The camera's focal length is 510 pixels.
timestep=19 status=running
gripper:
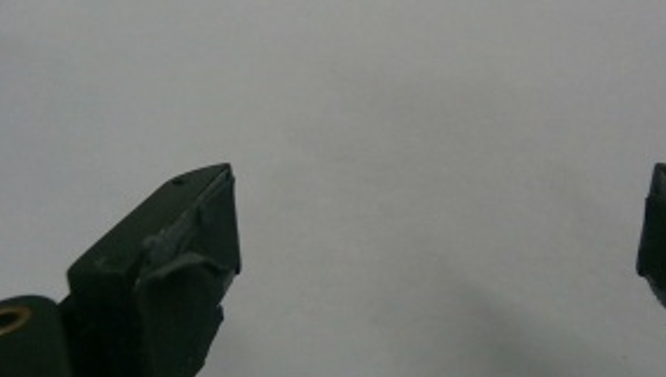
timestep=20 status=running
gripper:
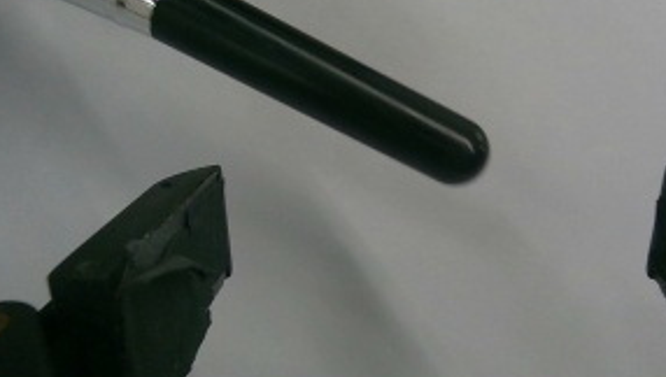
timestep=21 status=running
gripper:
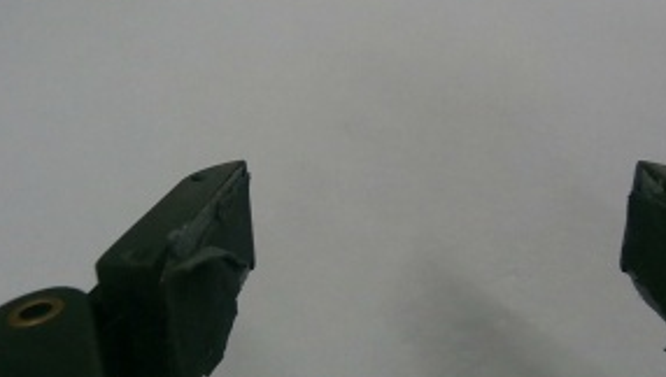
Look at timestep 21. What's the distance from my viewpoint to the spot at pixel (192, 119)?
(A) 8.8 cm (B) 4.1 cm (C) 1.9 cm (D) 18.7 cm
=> D
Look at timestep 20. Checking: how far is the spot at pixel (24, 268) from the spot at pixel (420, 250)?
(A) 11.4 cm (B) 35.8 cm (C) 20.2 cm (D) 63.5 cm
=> A
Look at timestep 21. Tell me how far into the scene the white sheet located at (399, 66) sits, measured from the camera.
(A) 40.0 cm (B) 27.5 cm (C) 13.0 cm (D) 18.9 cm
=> D
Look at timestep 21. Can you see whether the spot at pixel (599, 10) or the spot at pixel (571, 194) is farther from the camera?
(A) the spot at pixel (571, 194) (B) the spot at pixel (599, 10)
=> B
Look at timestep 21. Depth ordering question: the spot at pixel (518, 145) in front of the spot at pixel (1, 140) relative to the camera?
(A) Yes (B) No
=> A
